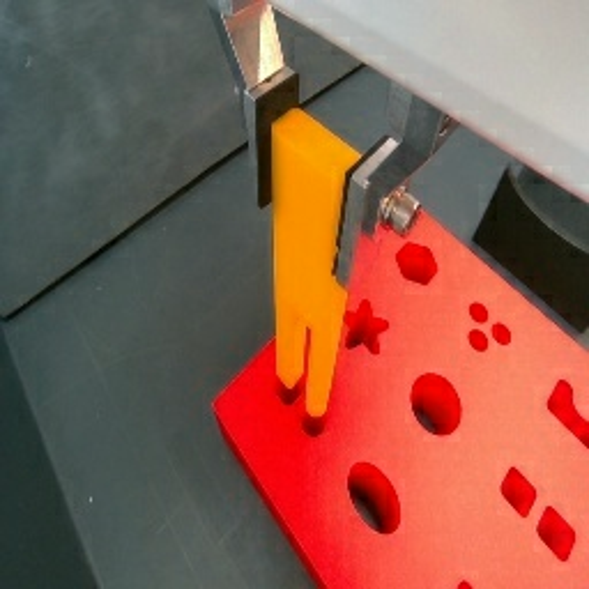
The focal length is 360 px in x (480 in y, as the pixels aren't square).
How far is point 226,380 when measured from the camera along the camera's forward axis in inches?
12.34

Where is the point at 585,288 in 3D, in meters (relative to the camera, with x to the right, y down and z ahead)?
(0.264, -0.006, 0.316)

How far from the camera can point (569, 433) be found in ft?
0.802

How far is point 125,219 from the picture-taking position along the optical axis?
379mm

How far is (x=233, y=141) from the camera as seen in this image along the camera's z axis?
43.3cm

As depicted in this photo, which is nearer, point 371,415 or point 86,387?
point 371,415

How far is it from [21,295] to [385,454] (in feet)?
1.124

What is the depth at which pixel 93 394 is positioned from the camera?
1.008 ft

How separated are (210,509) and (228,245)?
19.4 centimetres

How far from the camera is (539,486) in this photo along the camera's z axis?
0.230 metres

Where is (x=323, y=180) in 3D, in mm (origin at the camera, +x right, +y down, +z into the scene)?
(12, -30, 125)

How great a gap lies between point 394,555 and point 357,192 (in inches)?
7.11

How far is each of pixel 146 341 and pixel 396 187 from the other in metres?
0.281

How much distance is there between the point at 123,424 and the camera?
29.7 centimetres

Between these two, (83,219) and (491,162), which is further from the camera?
(491,162)

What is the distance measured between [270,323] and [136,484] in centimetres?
14.8

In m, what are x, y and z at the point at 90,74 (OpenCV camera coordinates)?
(-0.194, -0.165, 0.353)

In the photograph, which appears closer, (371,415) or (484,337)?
(371,415)

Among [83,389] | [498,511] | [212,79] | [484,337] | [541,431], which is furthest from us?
[212,79]

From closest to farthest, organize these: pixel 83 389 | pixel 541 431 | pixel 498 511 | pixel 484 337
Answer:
pixel 498 511, pixel 541 431, pixel 484 337, pixel 83 389

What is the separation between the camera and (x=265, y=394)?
257mm

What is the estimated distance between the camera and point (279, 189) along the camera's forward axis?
5.69 inches

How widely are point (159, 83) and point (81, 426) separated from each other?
0.270m
